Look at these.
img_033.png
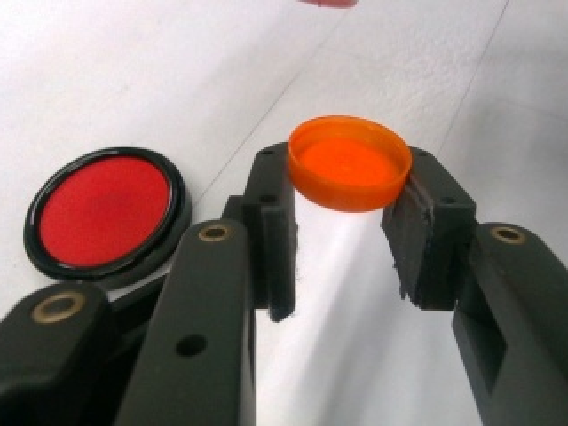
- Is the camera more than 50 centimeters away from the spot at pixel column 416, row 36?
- no
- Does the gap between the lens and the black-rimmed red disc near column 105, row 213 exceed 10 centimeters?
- yes
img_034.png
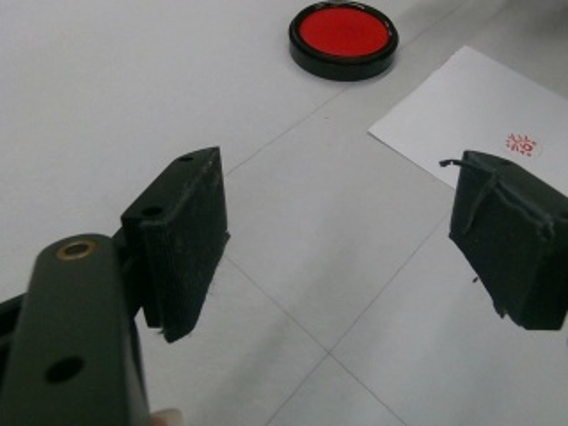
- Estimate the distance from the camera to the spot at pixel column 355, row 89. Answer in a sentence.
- The image puts the spot at pixel column 355, row 89 at a depth of 22.4 centimeters.
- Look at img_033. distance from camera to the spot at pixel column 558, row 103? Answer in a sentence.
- Measured from the camera, the spot at pixel column 558, row 103 is 19.2 centimeters away.
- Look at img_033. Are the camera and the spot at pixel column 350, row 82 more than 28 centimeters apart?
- no
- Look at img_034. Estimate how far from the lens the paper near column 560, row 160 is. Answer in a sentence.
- The paper near column 560, row 160 has a depth from the camera of 19.2 centimeters.
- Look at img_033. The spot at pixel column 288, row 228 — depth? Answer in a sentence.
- The distance between the lens and the spot at pixel column 288, row 228 is 7.9 centimeters.
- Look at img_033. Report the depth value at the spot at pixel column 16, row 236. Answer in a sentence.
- The camera sees the spot at pixel column 16, row 236 at a depth of 18.2 centimeters.
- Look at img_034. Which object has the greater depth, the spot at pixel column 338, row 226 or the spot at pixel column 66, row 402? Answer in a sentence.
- Comparing the spot at pixel column 66, row 402 and the spot at pixel column 338, row 226, the more distant object is the spot at pixel column 338, row 226.
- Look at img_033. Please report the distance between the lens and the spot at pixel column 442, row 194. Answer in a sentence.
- The spot at pixel column 442, row 194 lies at roughly 8.0 centimeters from the camera.
